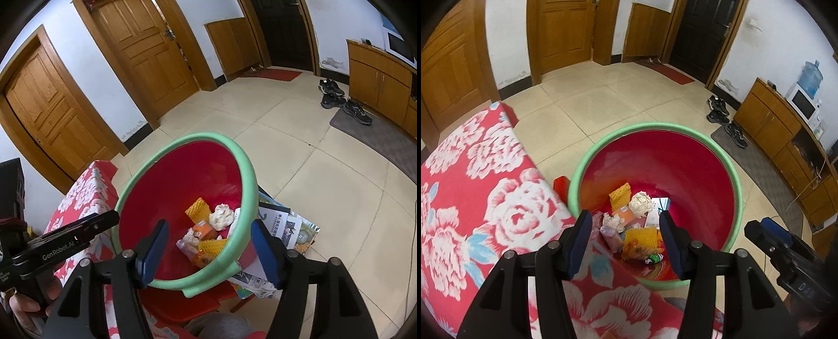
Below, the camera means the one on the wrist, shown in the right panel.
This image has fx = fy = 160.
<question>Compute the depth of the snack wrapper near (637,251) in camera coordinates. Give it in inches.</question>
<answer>12.3 in.</answer>
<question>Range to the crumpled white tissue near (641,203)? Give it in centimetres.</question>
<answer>40.1 cm.</answer>
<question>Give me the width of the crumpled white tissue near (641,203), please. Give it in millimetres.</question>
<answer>62 mm.</answer>
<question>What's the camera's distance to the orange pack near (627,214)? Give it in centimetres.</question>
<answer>37.4 cm.</answer>
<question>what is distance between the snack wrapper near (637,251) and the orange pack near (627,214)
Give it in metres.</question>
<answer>0.095 m.</answer>
